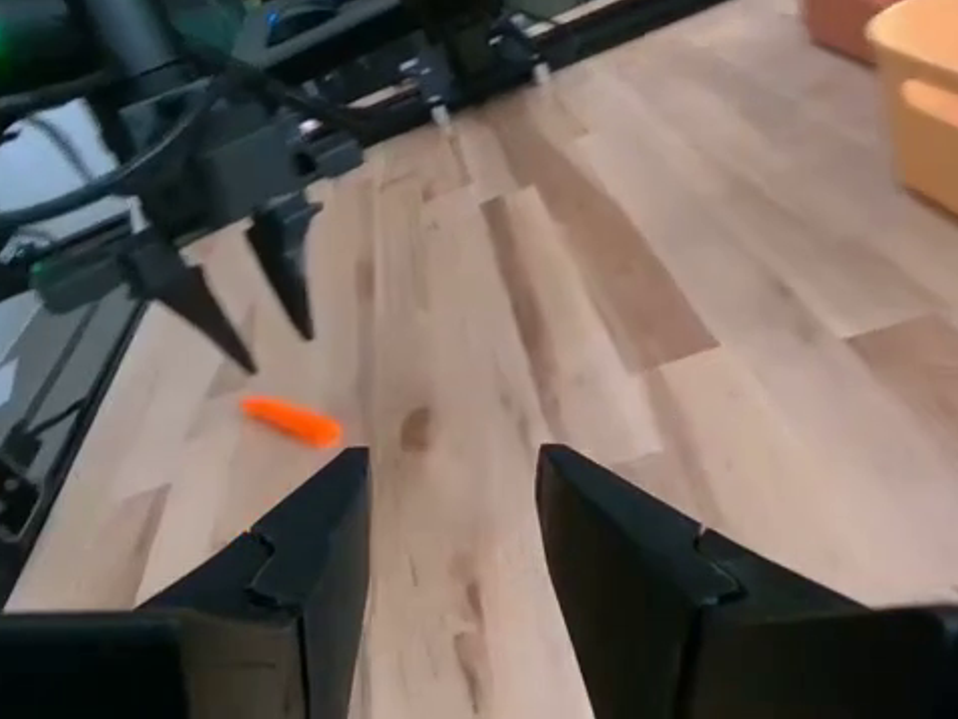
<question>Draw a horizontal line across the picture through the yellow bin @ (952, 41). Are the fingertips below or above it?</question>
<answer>Below.</answer>
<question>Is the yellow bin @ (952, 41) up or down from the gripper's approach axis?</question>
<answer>Up.</answer>
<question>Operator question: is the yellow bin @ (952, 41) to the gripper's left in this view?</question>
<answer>No.</answer>
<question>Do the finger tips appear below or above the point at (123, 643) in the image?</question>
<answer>Above.</answer>
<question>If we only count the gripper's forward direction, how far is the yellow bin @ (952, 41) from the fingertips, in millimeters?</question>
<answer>262 millimeters forward.</answer>
